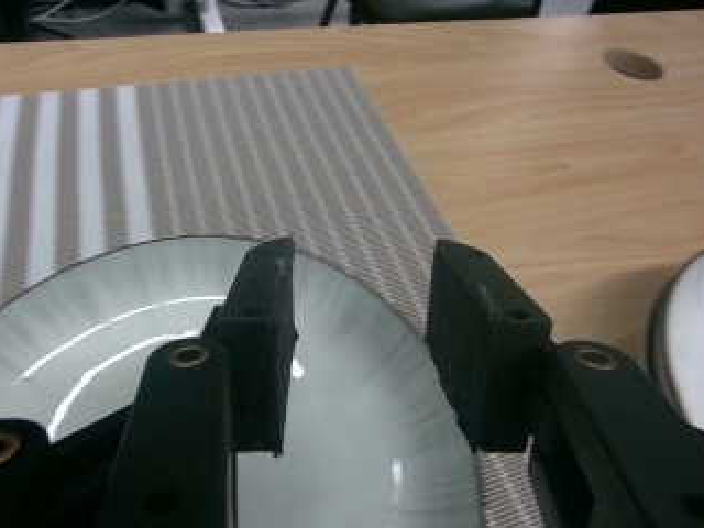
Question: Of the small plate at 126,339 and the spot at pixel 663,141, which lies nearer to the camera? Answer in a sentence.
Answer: Looking at the small plate at 126,339 and the spot at pixel 663,141, the camera sits closer to the small plate at 126,339.

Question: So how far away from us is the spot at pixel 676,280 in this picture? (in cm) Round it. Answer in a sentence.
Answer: Seen from the camera, the spot at pixel 676,280 lies at a depth of 20 centimetres.

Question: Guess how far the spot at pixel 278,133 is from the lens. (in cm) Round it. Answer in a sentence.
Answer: In camera coordinates, the spot at pixel 278,133 has a depth of 29 centimetres.

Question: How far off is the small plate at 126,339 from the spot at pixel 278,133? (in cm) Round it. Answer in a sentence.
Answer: The Euclidean distance from the spot at pixel 278,133 to the small plate at 126,339 measures 16 centimetres.

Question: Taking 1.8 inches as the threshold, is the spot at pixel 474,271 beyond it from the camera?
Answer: yes

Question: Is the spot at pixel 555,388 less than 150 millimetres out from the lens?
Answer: yes

